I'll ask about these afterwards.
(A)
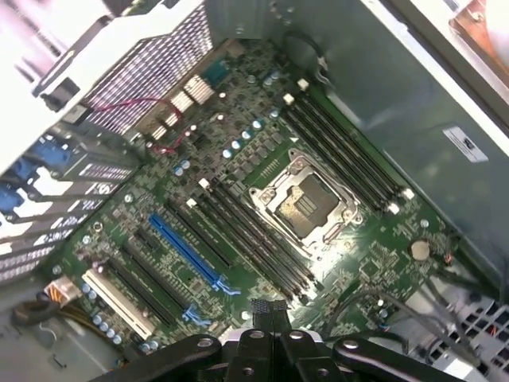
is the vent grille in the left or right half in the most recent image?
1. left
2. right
1
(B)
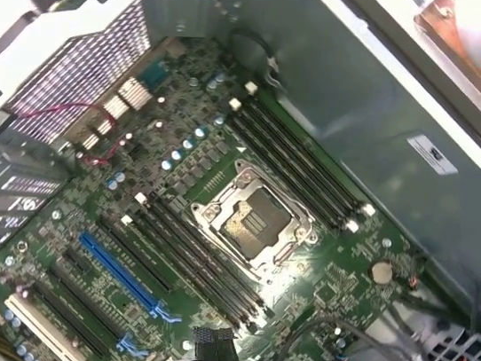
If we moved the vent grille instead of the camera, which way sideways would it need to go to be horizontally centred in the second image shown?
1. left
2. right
2
